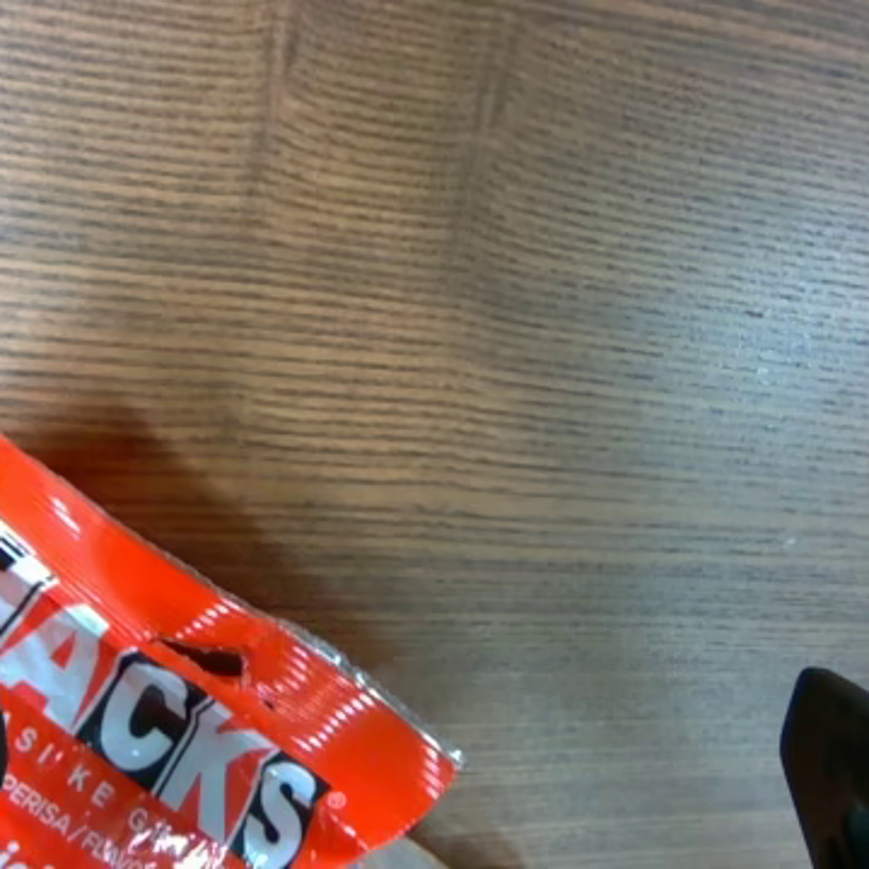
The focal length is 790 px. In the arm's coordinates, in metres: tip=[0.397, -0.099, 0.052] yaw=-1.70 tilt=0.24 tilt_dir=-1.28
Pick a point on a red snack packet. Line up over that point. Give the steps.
Red snack packet: at (213, 749)
Spot straight below the gripper: (316, 496)
Gap right in the image ≈ -0.023 m
Gap up in the image ≈ -0.036 m
Image right, in the arm's axes = (cos(yaw), sin(yaw)) = (cos(-1.70), sin(-1.70)) = (-0.129, -0.992)
Image up, in the arm's axes = (-sin(yaw), cos(yaw)) = (0.992, -0.129)
Move = gap right · image right + gap up · image up = -0.023 · (-0.129, -0.992) + (-0.036) · (0.992, -0.129) = (-0.033, 0.027) m
Goal = tip + move = (0.397, -0.099) + (-0.033, 0.027) = (0.364, -0.072) m
Length of the move = √((-0.033)² + 0.027²) = 0.043 m
Lined up already (within 0.02 m)? 0.043 ≥ 0.02, so no
